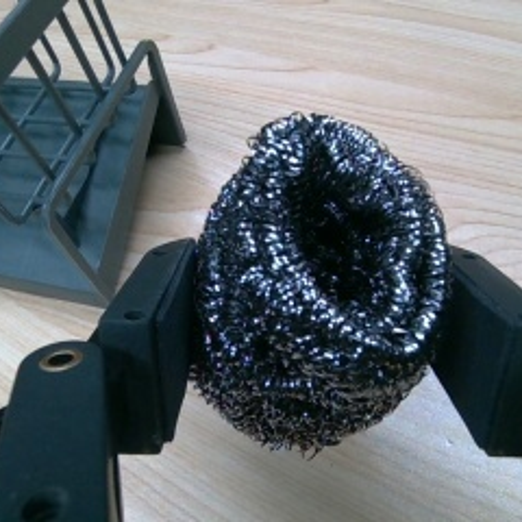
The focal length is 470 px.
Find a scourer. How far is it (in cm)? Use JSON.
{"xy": [292, 336], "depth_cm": 7.5}
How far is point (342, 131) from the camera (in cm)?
9.0
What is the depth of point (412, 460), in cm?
15.3
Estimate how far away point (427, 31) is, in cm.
26.2
